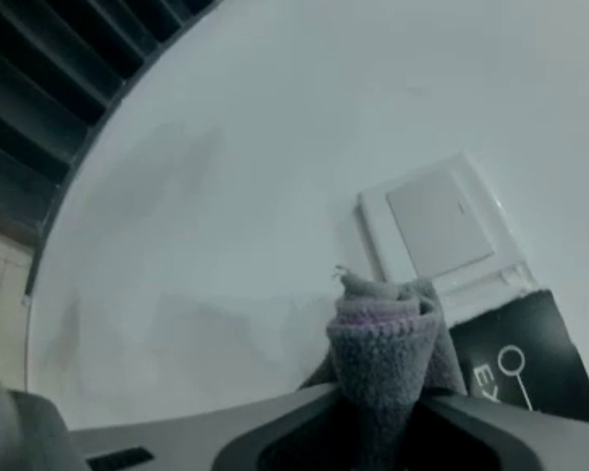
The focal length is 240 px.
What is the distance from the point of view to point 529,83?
12.1 cm

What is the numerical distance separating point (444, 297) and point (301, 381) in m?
0.100

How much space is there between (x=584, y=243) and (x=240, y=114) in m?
0.340

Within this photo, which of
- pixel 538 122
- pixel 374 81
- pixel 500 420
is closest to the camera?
pixel 500 420

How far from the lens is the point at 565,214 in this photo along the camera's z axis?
0.084 meters

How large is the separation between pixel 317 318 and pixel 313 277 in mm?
27

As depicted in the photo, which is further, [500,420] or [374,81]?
[374,81]

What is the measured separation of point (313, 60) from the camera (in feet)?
0.853

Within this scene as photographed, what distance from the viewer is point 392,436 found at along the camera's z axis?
70mm

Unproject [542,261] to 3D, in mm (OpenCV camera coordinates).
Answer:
(132, 11, 86)

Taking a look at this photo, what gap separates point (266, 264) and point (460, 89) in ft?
0.675

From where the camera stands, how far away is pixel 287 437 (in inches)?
2.29

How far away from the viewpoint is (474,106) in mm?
141

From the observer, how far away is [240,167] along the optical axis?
0.792ft

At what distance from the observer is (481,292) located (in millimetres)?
96

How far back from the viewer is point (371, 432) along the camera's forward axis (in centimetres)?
7.2

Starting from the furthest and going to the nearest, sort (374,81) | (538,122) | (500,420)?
(374,81), (538,122), (500,420)

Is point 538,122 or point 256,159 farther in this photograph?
point 256,159

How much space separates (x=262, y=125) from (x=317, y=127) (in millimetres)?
69

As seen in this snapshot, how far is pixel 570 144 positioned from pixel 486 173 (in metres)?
0.072

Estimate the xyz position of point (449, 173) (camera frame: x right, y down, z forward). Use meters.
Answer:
(0.093, -0.041, 0.130)

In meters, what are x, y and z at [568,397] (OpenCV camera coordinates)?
(0.122, 0.078, 0.051)
